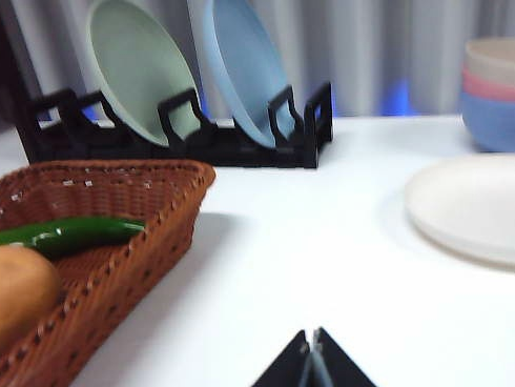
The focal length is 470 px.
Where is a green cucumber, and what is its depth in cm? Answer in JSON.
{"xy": [57, 235], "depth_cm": 38.1}
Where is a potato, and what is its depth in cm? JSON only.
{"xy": [4, 300], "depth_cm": 26.5}
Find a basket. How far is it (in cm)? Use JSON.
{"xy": [125, 252], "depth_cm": 29.5}
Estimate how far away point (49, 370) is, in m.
0.254
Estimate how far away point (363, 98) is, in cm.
77.5
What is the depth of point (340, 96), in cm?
79.3
